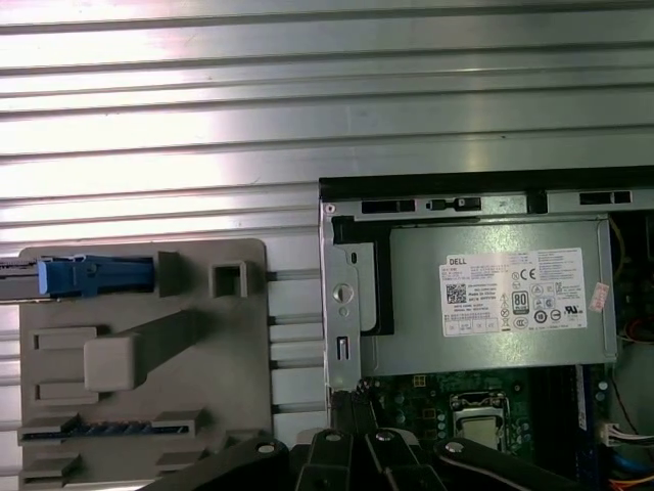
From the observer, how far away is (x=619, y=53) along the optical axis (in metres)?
0.378

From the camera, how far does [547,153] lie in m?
0.374

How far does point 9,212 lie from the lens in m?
0.363

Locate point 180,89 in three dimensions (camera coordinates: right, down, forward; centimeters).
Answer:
(-13.5, -14.7, 36.9)

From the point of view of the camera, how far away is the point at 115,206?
36.5 cm

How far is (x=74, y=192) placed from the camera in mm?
364

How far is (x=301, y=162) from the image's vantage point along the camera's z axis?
1.212 feet

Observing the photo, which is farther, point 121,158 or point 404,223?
point 121,158

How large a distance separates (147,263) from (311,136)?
0.179 metres

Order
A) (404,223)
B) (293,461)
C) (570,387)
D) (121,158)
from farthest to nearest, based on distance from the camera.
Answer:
(121,158)
(570,387)
(404,223)
(293,461)

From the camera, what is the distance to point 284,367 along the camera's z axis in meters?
0.363

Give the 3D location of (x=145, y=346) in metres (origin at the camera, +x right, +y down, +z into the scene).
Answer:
(-0.108, 0.057, 0.238)

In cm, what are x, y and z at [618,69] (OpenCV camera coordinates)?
(27.6, -17.1, 37.8)

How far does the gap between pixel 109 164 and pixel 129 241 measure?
7.4cm

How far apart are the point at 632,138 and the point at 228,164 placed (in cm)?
37.8

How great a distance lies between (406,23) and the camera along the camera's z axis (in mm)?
374

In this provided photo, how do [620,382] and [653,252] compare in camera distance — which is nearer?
[653,252]

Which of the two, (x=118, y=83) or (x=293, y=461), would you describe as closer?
(x=293, y=461)

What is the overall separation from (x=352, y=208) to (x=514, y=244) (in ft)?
0.290

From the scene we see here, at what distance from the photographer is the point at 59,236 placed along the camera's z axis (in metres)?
0.363

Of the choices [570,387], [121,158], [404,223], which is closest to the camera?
[404,223]

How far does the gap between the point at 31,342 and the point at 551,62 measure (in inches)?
20.86

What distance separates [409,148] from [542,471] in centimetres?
31.5
